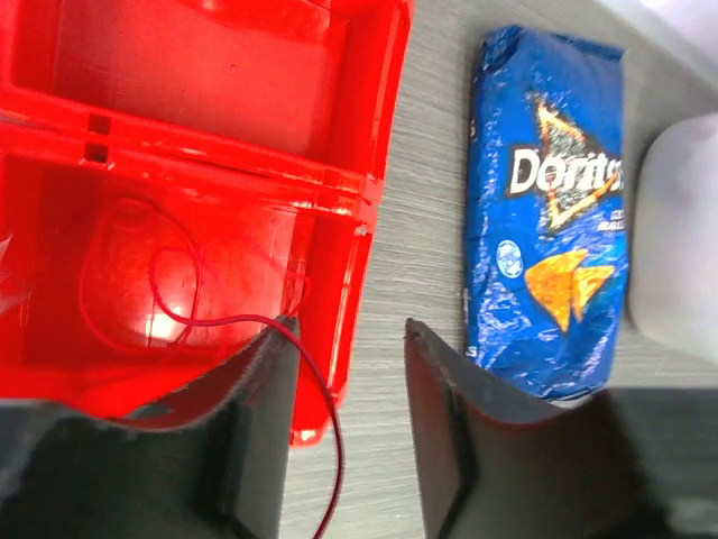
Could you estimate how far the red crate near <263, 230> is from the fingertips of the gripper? About 13.2 centimeters.
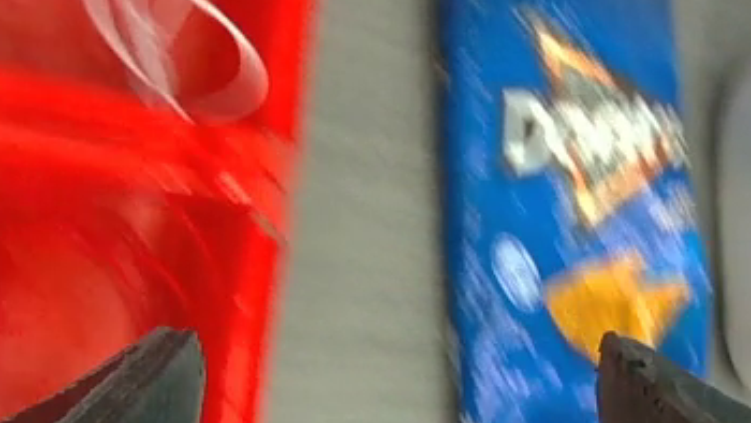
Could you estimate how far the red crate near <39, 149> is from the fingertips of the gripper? About 12.4 centimeters.
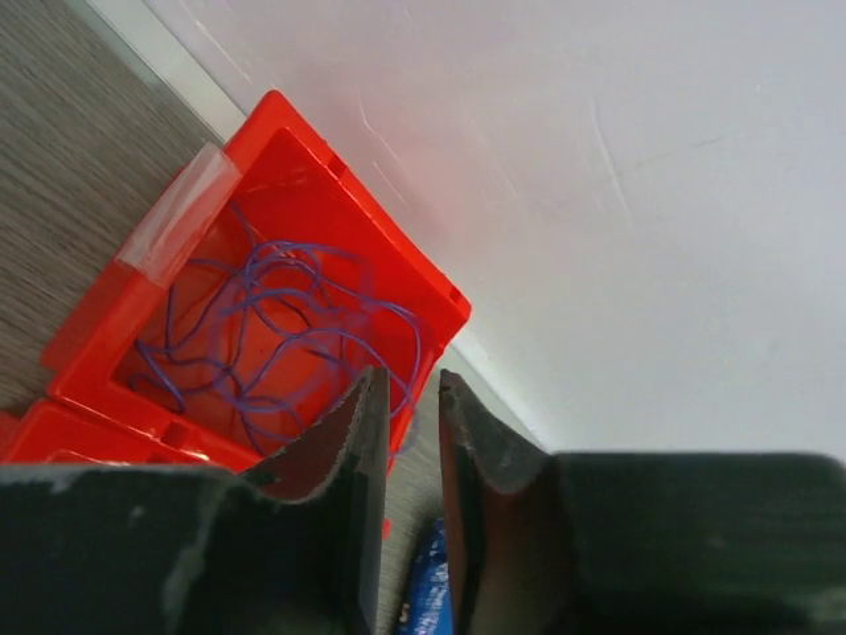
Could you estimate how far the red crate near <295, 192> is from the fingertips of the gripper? About 11.3 centimeters.
